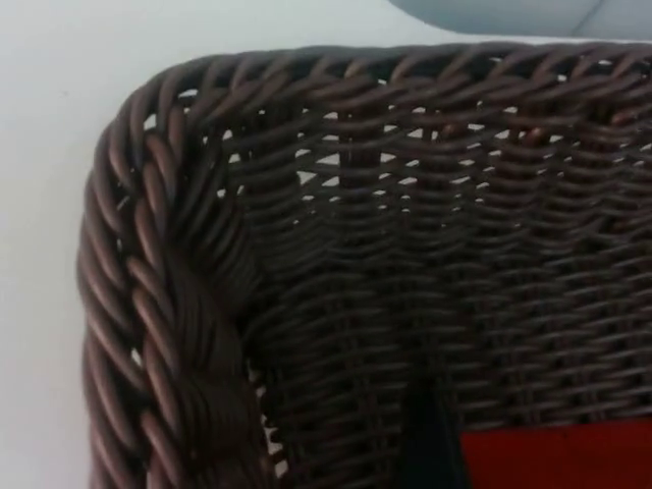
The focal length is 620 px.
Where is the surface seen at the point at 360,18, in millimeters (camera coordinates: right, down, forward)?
(11, -89, 236)

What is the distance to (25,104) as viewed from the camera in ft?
0.650

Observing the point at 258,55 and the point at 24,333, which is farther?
the point at 24,333

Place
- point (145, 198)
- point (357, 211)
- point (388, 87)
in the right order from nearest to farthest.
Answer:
point (145, 198), point (388, 87), point (357, 211)

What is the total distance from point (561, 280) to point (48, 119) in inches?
6.65

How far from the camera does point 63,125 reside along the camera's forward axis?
19.8 centimetres

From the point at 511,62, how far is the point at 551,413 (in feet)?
0.326

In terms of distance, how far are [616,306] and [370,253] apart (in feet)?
0.266

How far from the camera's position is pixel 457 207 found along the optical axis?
180mm

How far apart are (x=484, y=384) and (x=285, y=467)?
6.1cm

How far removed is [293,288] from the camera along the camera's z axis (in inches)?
7.03

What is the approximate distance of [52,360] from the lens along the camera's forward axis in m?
0.175

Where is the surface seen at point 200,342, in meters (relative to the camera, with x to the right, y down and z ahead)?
(-0.026, 0.018, 0.127)

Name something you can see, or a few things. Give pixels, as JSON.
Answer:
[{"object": "red cube", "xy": [555, 458]}]

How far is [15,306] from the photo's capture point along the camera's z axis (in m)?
0.178

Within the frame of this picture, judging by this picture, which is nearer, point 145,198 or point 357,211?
point 145,198

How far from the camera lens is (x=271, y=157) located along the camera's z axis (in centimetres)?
14.7

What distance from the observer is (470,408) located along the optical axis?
0.178 m
